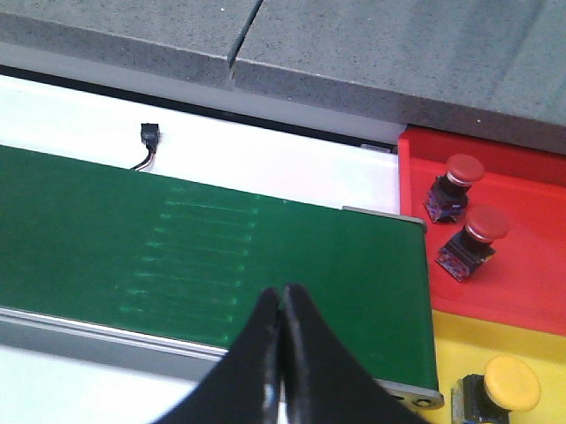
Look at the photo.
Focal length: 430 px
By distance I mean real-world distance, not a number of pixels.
[request] Report the point-to-point distance between the spot at pixel x=50, y=392 and the spot at pixel x=156, y=270. No need to be exact.
[reply] 122 millimetres
[request] Let me know whether the spot at pixel x=448, y=318 is farther from the camera than 700 millimetres. (yes/no)
[reply] no
[request] How far is the spot at pixel x=554, y=48 away from the spot at pixel x=527, y=158? No need to be exact.
[reply] 192 millimetres
[request] Please determine how far apart the spot at pixel x=199, y=135 and the spot at pixel x=468, y=200 are. No need to be exact.
[reply] 320 millimetres
[request] I'd like the distance from the camera to the spot at pixel x=50, y=392. No need to be exact.
[reply] 333 millimetres
[request] How far is the spot at pixel x=468, y=200 from where the picture was taken? No need to be exact.
[reply] 467 millimetres
[request] Next: depth of the spot at pixel x=527, y=158 minus depth of the spot at pixel x=156, y=270. No need to be exact.
[reply] 189 millimetres
[request] what depth is the spot at pixel x=199, y=135 at
No need to be exact.
[reply] 541 millimetres
